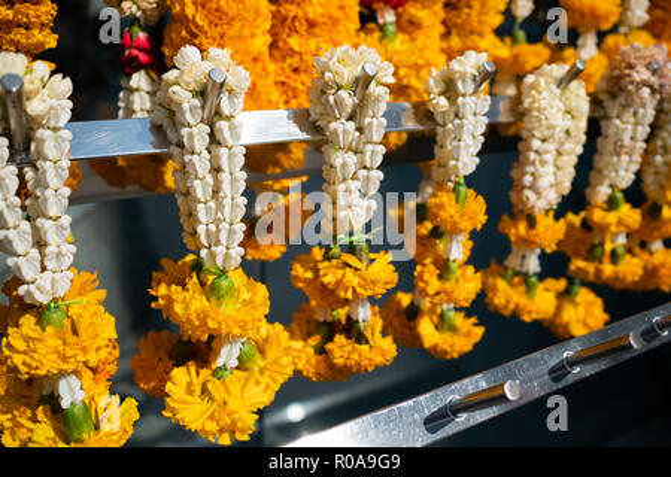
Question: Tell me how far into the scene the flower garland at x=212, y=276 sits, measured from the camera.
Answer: Roughly 533 mm from the viewpoint.

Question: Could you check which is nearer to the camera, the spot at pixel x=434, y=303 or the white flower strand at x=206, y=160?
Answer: Pretty sure it's the white flower strand at x=206, y=160.

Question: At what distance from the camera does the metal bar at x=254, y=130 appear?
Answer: The depth is 533 mm.

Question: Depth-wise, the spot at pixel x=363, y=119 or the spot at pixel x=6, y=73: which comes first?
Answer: The spot at pixel x=6, y=73 sits closer.

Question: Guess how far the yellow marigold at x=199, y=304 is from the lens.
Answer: Depth: 517 mm.

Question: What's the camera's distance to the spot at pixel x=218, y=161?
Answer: I'd estimate 515 mm.

